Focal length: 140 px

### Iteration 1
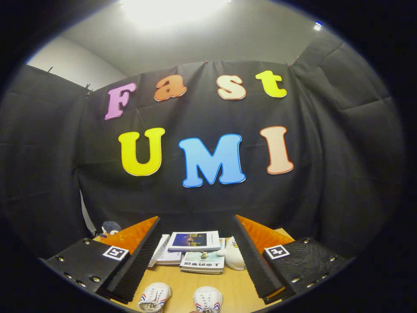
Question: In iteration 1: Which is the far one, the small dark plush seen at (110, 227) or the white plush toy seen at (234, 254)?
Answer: the small dark plush


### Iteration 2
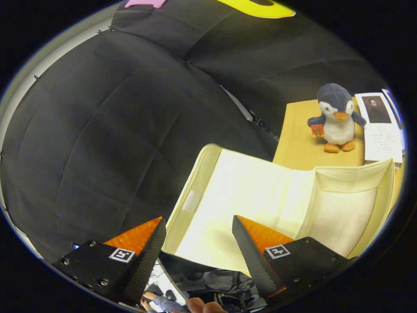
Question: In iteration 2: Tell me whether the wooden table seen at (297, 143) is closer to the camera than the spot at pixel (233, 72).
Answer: yes


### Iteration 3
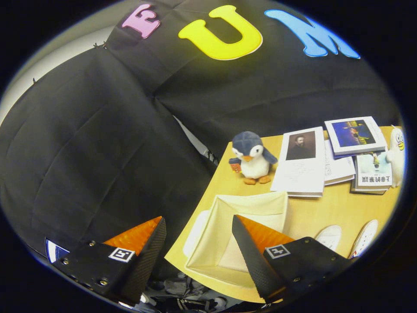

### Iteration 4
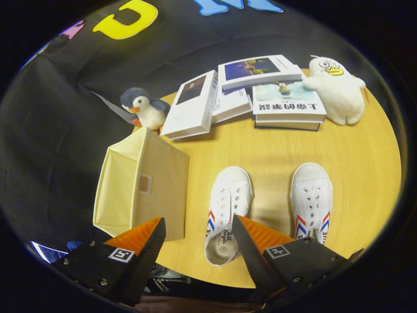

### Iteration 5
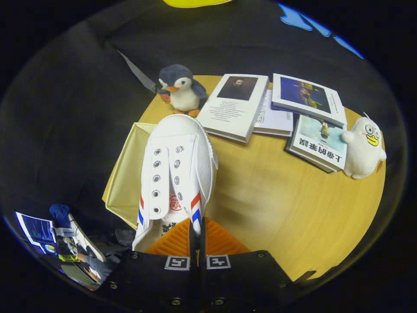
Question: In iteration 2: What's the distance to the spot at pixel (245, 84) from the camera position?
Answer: 641 millimeters

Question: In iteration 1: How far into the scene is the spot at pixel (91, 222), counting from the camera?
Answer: 790 millimeters


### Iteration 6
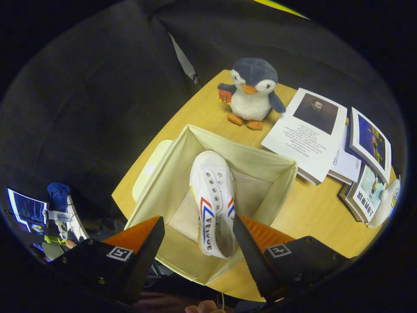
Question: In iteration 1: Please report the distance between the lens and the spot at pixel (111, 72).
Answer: 1485 millimeters

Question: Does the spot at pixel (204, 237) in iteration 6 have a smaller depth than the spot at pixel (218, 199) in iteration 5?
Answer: yes

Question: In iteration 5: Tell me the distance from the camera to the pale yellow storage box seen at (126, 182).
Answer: 333 millimeters

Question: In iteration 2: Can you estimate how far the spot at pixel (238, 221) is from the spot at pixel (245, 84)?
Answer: 739 millimeters

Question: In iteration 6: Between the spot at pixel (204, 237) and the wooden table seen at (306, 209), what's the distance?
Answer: 261 millimeters

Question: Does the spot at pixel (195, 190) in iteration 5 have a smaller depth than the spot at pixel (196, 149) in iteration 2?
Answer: yes

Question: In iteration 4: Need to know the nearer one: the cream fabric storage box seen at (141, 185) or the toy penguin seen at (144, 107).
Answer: the cream fabric storage box

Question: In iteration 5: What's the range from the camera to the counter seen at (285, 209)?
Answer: 317 millimeters

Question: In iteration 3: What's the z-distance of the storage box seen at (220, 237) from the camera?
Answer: 321 millimeters

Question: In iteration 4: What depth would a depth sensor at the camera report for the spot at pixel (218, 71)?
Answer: 374 millimeters

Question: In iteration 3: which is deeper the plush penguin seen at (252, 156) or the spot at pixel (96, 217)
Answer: the spot at pixel (96, 217)

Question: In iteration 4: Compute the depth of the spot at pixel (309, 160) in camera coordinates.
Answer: 258 millimeters

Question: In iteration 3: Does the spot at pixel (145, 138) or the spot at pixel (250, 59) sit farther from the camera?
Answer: the spot at pixel (145, 138)

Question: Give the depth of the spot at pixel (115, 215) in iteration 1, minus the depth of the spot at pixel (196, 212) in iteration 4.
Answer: 411 millimeters

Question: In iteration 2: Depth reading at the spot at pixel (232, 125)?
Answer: 798 millimeters

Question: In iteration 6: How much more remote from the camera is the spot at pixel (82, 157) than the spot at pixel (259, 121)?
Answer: 184 millimeters

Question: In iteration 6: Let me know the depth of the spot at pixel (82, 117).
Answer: 447 millimeters

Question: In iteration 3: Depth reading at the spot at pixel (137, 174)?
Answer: 741 millimeters

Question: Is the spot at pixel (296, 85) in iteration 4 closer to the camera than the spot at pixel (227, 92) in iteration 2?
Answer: yes

